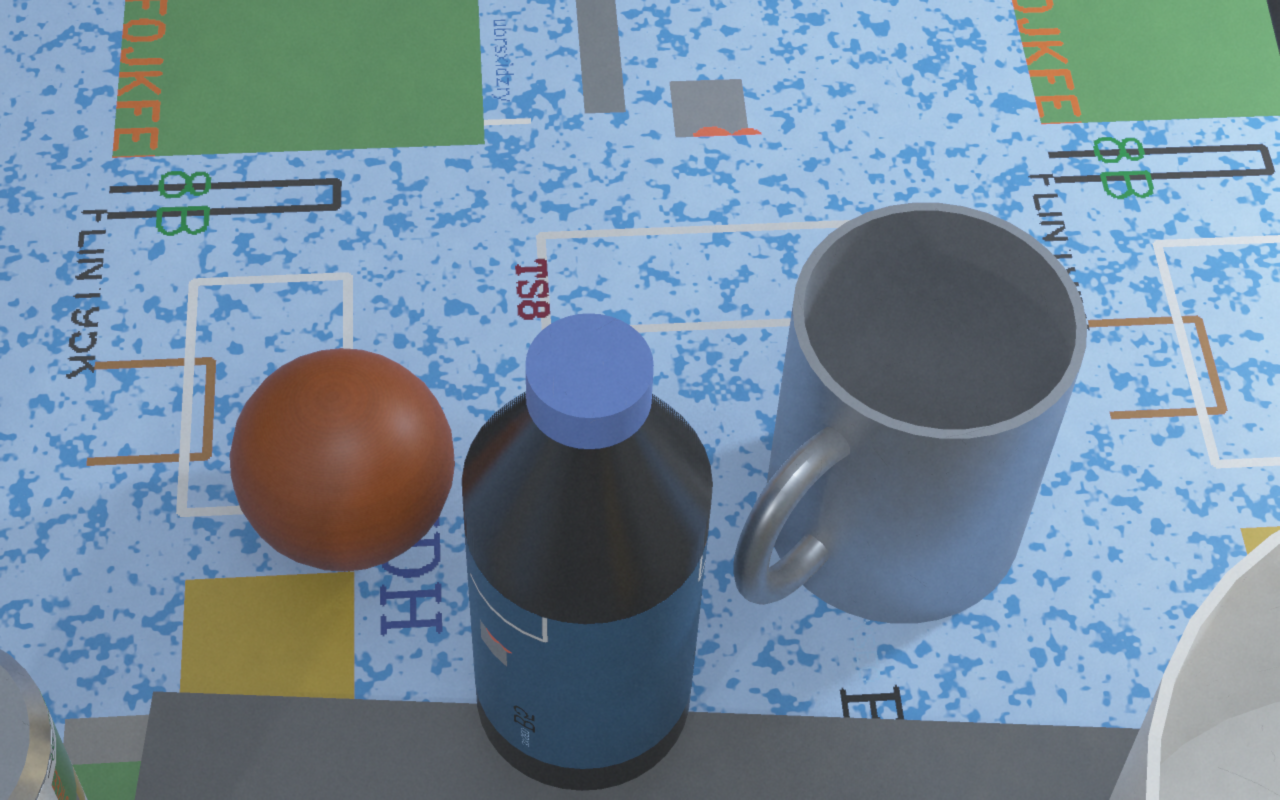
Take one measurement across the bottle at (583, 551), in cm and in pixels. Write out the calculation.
True size ≈ 6.2 cm
Edges: (466, 559), (706, 544)
Size in pixels = sqrt((706 - 466)^2 + (559 - 544)^2) = 240 px
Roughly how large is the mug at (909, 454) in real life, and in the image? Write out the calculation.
True size ≈ 12.9 cm
Edges: (872, 619), (965, 207)
Size in pixels = sqrt((965 - 872)^2 + (619 - 207)^2) = 422 px
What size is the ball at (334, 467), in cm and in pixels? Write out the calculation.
True size ≈ 6.5 cm
Edges: (263, 539), (421, 380)
Size in pixels = sqrt((421 - 263)^2 + (539 - 380)^2) = 224 px
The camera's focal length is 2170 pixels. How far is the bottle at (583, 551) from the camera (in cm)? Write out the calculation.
Depth = focal length * true size / size in pixels = 2170 * 6.2 / 240 = 56.1 cm
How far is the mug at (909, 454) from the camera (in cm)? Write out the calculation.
Depth = focal length * true size / size in pixels = 2170 * 12.9 / 422 = 66.3 cm
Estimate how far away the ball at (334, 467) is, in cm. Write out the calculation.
Depth = focal length * true size / size in pixels = 2170 * 6.5 / 224 = 63.0 cm
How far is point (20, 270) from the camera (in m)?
0.727
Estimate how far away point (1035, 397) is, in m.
0.647
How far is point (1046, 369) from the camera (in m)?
0.634
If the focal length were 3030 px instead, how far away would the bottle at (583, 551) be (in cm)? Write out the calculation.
Depth = focal length * true size / size in pixels = 3030 * 6.2 / 240 = 78.3 cm
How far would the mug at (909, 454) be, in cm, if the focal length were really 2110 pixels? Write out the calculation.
Depth = focal length * true size / size in pixels = 2110 * 12.9 / 422 = 64.5 cm
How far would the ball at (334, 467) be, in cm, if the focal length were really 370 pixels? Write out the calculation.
Depth = focal length * true size / size in pixels = 370 * 6.5 / 224 = 10.7 cm
